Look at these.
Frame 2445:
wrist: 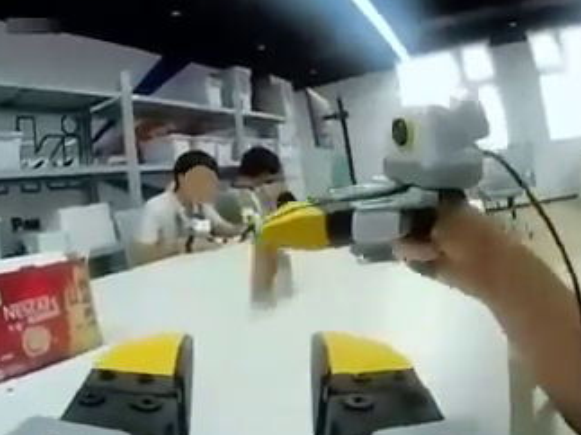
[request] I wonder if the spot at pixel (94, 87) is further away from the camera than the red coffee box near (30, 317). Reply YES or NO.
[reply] YES.
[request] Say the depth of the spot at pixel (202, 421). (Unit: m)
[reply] 0.38
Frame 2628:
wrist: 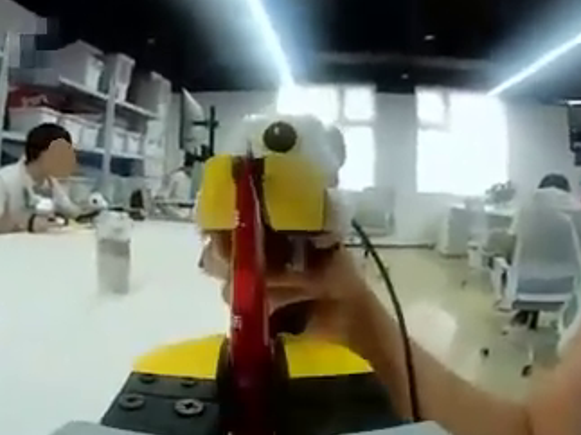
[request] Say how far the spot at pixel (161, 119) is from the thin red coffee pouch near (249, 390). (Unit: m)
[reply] 5.00
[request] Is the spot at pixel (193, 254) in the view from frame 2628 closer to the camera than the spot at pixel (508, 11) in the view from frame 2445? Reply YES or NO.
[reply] YES.
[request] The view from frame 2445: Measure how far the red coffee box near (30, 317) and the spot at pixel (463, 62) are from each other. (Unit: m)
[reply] 5.24
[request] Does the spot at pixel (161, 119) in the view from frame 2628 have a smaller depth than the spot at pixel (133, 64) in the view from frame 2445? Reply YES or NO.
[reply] NO.
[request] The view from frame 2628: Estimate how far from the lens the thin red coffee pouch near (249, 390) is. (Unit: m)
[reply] 0.10
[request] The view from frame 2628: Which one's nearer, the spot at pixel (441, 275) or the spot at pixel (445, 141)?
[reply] spot at pixel (441, 275)
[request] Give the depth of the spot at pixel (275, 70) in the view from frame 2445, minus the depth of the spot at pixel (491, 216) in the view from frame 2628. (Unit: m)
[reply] 1.41
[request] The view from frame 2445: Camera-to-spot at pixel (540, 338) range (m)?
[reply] 0.25
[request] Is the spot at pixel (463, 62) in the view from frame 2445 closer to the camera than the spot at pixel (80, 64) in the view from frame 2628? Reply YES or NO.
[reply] NO.
